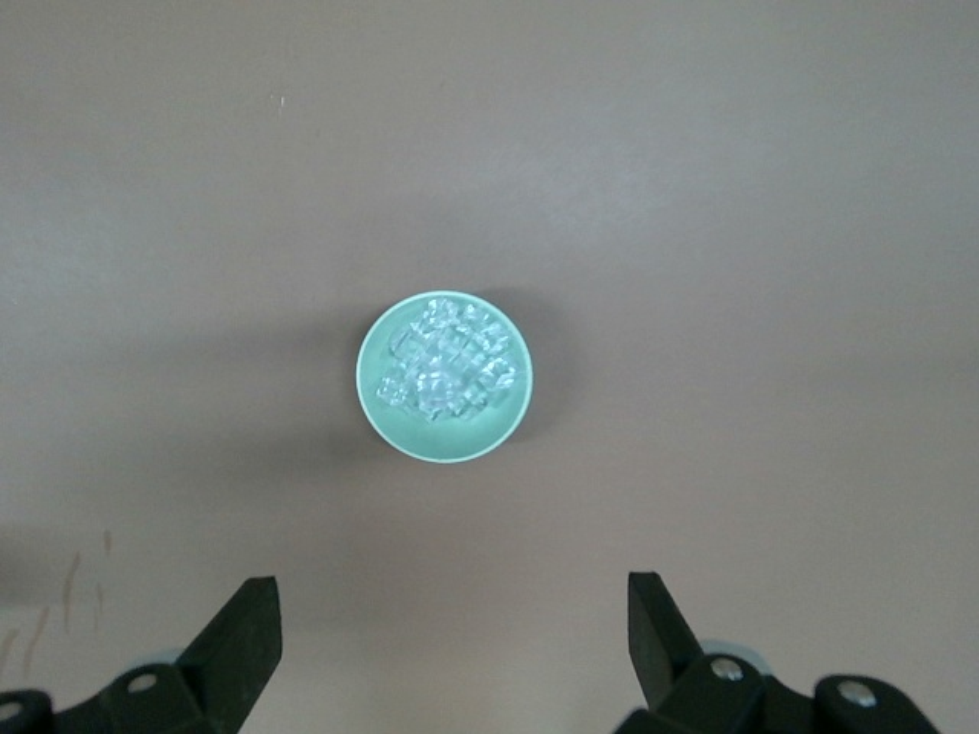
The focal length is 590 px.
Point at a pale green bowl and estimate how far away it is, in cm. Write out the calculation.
Pixel: (447, 442)
Endpoints: (357, 376), (531, 376)
Apparent span = 531 − 357 = 174 px
True span ≈ 13.5 cm
Distance = focal length × true span ÷ apparent span = 590 × 13.5 ÷ 174 = 45.8 cm
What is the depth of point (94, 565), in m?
0.541
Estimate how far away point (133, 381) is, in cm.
50.6
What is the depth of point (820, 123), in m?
0.463
